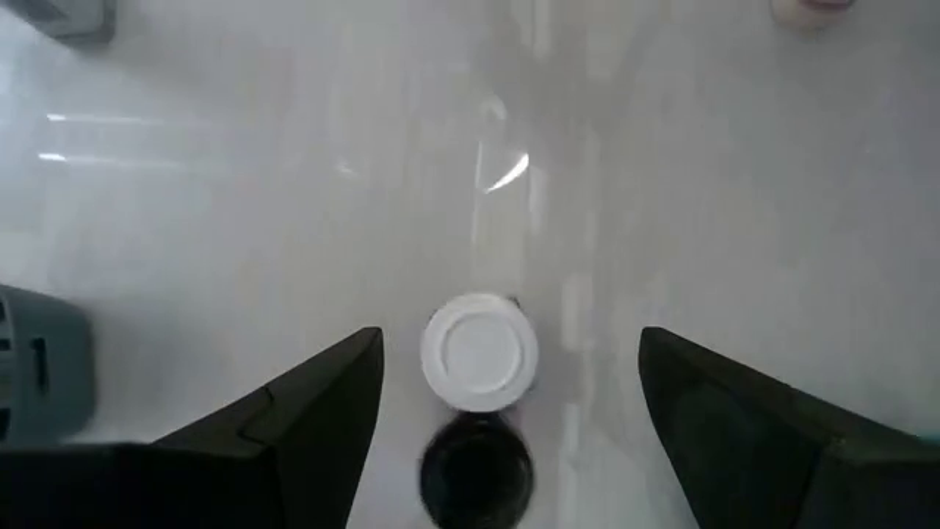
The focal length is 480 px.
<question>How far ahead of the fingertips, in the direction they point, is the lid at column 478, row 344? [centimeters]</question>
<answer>6.5 cm</answer>
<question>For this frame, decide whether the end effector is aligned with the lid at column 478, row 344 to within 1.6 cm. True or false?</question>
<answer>false</answer>
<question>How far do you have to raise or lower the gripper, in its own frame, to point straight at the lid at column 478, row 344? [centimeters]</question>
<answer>down 3.4 cm</answer>
